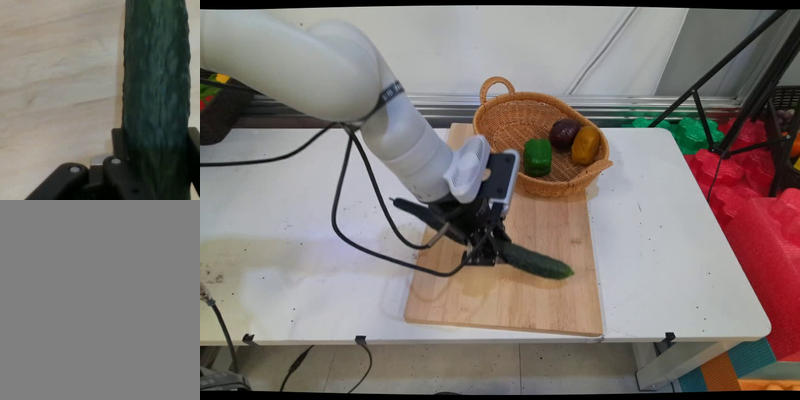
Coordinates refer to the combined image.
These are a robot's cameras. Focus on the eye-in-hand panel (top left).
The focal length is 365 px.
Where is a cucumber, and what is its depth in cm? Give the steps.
Location: (157, 99)
Edge pixels: (123, 76), (189, 76)
Apparent size = 189 - 123 = 66 px
True size: about 3.0 cm
Distance = focal length * true size / apparent size = 365 * 3.0 / 66 = 16.6 cm
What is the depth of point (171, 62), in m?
0.163
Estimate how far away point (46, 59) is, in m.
0.293
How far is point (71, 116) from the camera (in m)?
0.284
